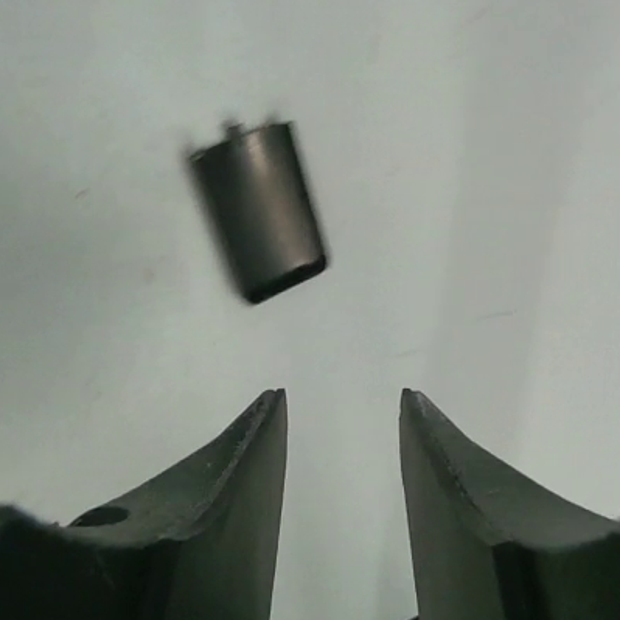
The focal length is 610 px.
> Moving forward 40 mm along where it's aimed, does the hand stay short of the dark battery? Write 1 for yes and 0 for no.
1
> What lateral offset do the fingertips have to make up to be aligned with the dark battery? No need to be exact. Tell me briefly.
Estimate: 31 mm left.
